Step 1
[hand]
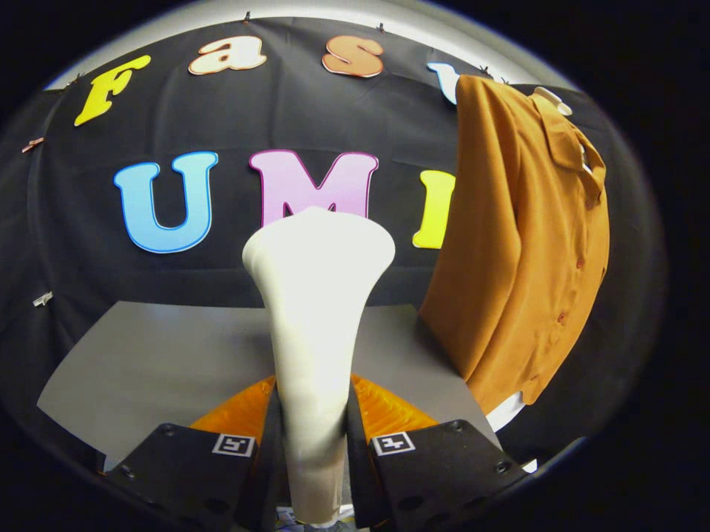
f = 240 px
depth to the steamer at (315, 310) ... 11.8 centimetres.
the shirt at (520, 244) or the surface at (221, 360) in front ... The shirt at (520, 244).
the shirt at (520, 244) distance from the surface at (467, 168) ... 10.2 centimetres.
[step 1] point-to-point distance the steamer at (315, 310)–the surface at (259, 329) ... 21.5 centimetres.
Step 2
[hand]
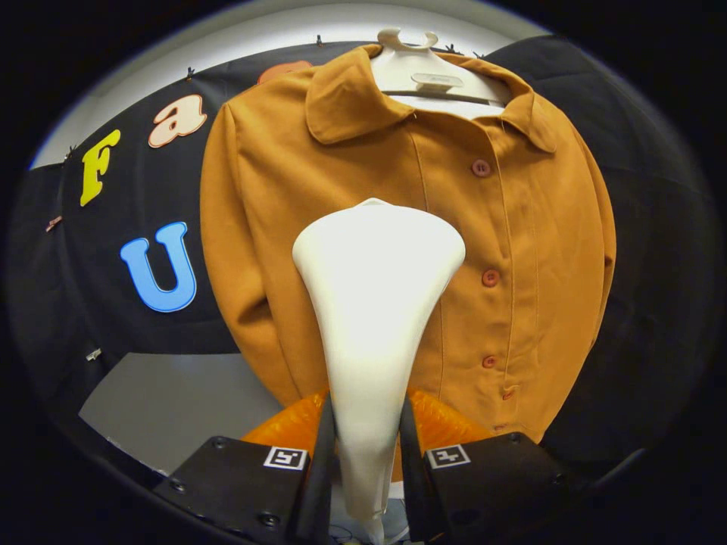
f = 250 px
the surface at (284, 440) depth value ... 7.4 centimetres.
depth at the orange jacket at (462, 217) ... 18.7 centimetres.
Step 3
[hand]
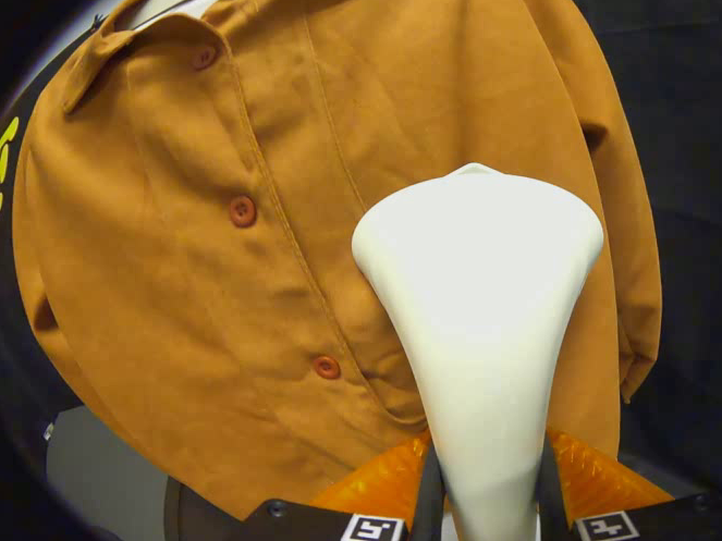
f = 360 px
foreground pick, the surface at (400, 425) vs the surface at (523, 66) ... The surface at (523, 66).
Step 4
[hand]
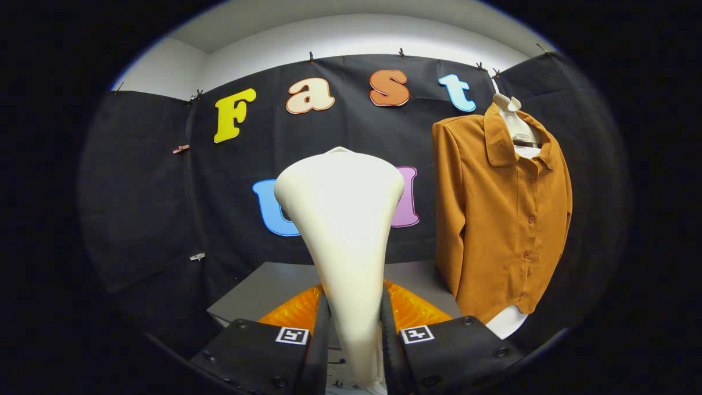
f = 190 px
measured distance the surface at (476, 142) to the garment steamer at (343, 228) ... 35.0 centimetres.
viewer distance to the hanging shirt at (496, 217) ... 30.0 centimetres.
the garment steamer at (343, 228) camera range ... 11.7 centimetres.
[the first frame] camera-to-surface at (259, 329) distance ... 29.1 centimetres.
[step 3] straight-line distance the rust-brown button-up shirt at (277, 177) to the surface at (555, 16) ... 19.0 centimetres.
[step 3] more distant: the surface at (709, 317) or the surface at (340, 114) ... The surface at (709, 317).
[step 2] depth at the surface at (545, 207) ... 18.6 centimetres.
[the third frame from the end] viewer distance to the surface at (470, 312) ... 20.5 centimetres.
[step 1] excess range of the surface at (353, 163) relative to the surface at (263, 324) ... 35.6 centimetres.
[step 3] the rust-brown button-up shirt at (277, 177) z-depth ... 16.7 centimetres.
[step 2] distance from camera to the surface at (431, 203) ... 18.5 centimetres.
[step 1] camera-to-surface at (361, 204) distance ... 72.0 centimetres.
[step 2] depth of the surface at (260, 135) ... 16.4 centimetres.
